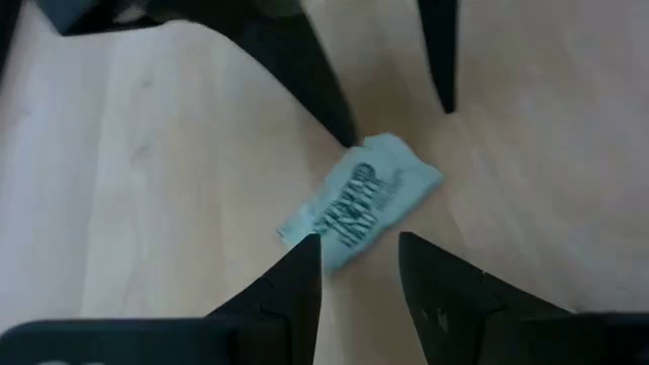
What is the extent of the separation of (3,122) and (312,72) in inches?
14.16

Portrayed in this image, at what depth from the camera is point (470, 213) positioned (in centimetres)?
11.1

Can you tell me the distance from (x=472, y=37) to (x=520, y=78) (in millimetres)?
28

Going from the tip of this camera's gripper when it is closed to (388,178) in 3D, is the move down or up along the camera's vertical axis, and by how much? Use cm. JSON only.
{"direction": "up", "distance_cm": 2.2}

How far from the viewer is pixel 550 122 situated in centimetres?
11.0

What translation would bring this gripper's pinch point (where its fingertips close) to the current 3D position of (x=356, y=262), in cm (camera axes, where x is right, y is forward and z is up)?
(0.1, 1.2, -0.9)

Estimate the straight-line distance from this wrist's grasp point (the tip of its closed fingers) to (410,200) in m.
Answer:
0.025

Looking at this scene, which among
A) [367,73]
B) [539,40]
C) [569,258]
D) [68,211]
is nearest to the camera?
[569,258]

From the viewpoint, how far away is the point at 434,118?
127mm

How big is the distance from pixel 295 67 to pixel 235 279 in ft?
0.295

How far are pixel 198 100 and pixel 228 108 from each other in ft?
0.090

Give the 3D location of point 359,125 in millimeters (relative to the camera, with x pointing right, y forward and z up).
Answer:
(14, 140, 26)

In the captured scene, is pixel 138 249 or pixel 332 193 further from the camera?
pixel 138 249

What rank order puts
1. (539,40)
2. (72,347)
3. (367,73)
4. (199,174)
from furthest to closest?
(199,174) > (367,73) > (539,40) > (72,347)

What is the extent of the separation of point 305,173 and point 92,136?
18.2 centimetres

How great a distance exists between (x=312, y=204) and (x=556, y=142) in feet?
0.291

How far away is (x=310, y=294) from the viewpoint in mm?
80

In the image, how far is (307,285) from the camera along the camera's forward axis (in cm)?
7.4

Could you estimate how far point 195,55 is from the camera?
20.9cm

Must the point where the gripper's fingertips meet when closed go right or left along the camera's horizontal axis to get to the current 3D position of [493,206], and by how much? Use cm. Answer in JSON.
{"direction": "right", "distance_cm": 4.5}

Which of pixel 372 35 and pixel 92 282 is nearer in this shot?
pixel 372 35

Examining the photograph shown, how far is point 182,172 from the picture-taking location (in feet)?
0.582

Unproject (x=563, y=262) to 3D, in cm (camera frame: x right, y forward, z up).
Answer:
(6.9, 9.5, -2.2)

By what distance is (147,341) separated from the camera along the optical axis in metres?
0.035

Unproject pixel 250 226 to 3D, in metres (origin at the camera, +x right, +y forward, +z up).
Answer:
(-0.034, 0.146, -0.018)

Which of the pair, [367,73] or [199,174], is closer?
[367,73]

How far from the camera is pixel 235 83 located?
0.183 meters
